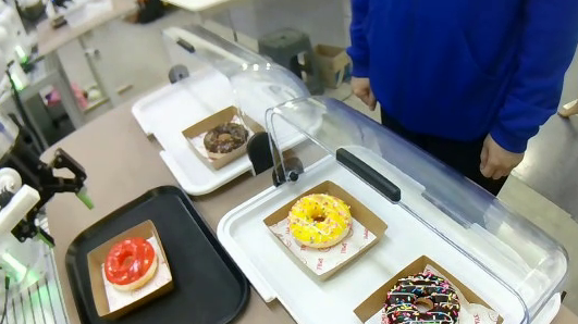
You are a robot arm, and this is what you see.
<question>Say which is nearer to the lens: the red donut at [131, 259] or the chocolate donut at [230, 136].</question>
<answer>I'd say the red donut.</answer>
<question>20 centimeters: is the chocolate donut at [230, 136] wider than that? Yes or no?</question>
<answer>No</answer>
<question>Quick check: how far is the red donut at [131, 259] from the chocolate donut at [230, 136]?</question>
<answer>About 31.9 centimeters apart.</answer>
